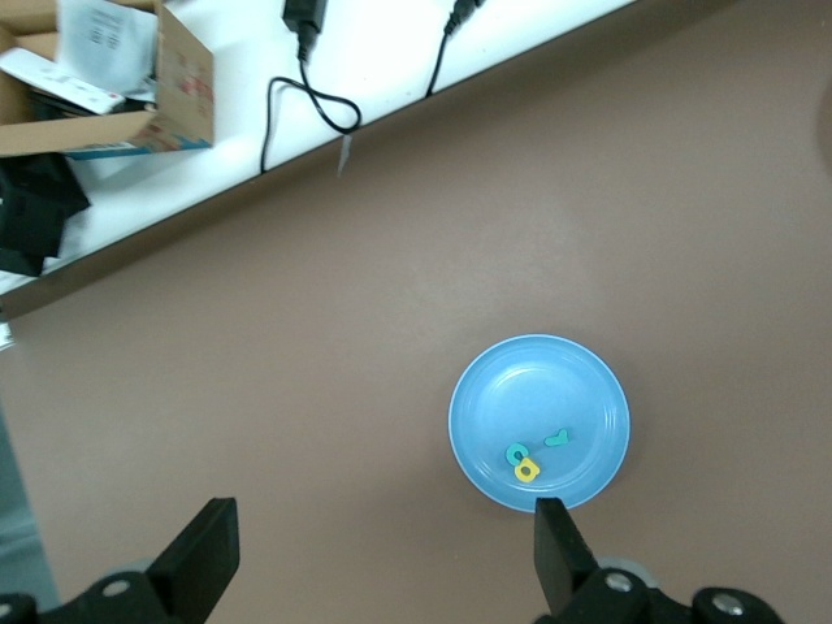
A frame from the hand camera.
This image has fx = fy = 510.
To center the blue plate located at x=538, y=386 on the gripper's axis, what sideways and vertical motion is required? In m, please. Right: 0.145 m, then down: 0.052 m
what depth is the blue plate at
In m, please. 0.575 m
